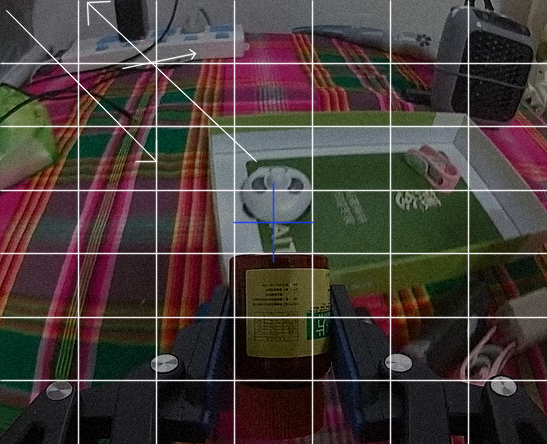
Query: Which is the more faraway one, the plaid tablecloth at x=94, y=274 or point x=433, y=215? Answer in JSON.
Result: {"estimate": "point x=433, y=215"}
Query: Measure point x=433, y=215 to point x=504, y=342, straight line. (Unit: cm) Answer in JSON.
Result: {"estimate_cm": 11.2}
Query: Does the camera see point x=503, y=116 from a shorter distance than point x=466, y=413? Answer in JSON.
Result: {"estimate": false}
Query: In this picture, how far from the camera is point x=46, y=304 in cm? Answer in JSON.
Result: {"estimate_cm": 18.2}
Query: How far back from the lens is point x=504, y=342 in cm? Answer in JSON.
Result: {"estimate_cm": 16.9}
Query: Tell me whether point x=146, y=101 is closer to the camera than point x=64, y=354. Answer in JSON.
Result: {"estimate": false}
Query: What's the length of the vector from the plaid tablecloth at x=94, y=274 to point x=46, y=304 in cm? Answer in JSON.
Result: {"estimate_cm": 3.8}
